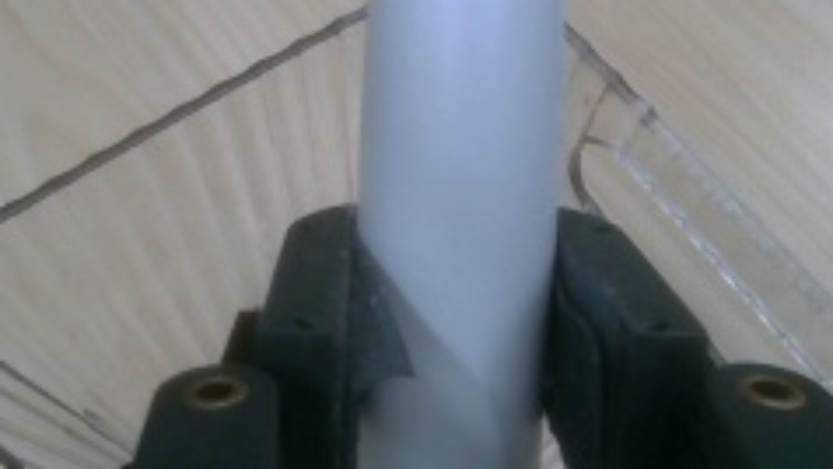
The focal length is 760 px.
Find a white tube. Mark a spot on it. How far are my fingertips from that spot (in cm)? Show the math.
Where the fingertips would meet: at (436, 261), depth ≈ 11.2 cm
White tube: at (463, 89), depth ≈ 8.2 cm
Forward = object depth - fingertip depth = 8.2 - 11.2 = -3.0 cm
Right of the fingertips ≈ 0.1 cm
Down from the fingertips ≈ -2.0 cm
Distance = √(forward² + right² + down²) = √((-3.0)² + 0.1² + (-2.0)²) = 3.6 cm
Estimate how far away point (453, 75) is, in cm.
8.2
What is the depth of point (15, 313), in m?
0.20
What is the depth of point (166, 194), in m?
0.22
